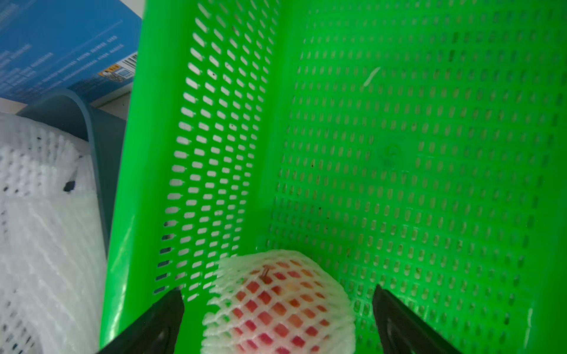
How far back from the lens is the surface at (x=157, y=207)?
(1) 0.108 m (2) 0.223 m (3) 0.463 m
1
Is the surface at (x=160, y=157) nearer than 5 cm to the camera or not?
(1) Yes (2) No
2
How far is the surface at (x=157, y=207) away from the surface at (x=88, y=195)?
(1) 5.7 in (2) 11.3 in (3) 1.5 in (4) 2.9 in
4
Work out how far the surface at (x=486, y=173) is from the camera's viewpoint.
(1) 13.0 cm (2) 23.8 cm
1
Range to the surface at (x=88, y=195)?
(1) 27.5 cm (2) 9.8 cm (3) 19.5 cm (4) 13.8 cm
4
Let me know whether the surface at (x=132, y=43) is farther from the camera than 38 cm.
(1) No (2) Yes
1
